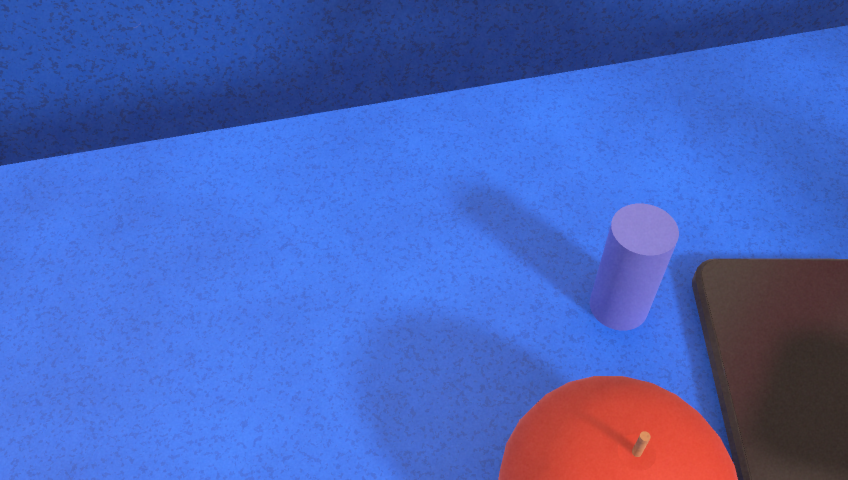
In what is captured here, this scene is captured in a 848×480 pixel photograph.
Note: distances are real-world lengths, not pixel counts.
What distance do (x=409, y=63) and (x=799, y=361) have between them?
22.09 inches

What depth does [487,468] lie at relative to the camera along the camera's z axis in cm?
25.1

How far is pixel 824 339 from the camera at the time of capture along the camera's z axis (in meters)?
0.27

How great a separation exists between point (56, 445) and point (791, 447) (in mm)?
246

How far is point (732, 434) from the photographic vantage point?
9.81 inches

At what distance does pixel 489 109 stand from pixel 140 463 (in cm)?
21.3

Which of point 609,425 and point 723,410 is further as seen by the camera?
point 723,410

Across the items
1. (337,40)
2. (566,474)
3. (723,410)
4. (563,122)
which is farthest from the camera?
(337,40)

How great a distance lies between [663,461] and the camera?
189mm

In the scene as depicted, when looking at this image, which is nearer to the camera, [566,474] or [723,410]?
[566,474]

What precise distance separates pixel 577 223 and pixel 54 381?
8.28 inches

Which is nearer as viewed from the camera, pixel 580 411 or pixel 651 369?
pixel 580 411

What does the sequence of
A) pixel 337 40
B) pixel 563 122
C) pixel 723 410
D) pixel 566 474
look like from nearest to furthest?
pixel 566 474 → pixel 723 410 → pixel 563 122 → pixel 337 40

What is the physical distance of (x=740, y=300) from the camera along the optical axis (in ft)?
0.91

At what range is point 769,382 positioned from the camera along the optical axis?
258 millimetres

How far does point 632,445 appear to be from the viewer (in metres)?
0.19

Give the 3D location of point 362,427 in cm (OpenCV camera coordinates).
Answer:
(-2.1, 6.5, 26.0)

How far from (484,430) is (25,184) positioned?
22.9 cm

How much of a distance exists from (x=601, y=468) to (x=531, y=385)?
0.08 m

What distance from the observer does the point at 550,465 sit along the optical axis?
0.19 meters

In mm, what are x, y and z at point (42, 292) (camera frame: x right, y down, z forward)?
(-151, 21, 298)

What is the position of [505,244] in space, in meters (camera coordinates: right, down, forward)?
(0.033, 0.002, 0.307)

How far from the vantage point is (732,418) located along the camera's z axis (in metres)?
0.25
